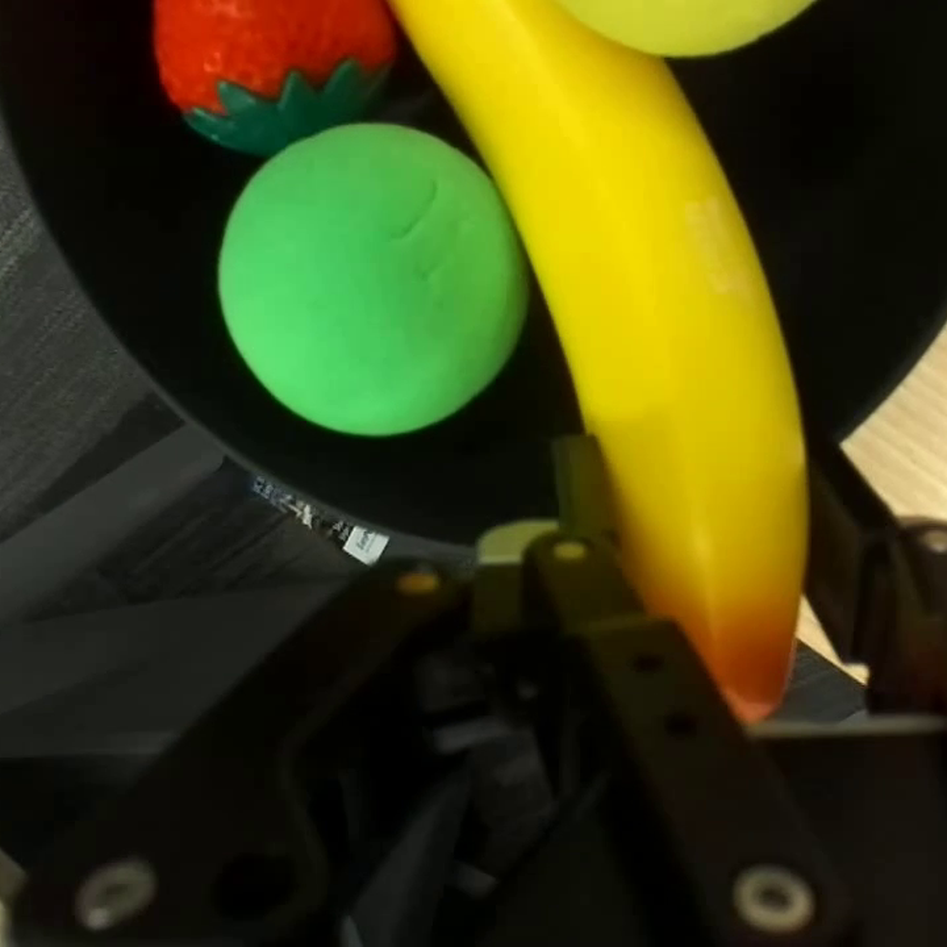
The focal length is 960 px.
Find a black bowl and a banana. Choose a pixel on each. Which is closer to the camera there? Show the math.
Black bowl: at (866, 113), depth: about 18.2 cm
Banana: at (574, 109), depth: about 14.9 cm
Compare the depths: 14.9 < 18.2
Closer to the camera: banana
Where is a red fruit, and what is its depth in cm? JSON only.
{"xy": [292, 37], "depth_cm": 17.3}
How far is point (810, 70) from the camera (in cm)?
19.1
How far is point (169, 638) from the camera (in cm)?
116.2
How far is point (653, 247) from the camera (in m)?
0.152
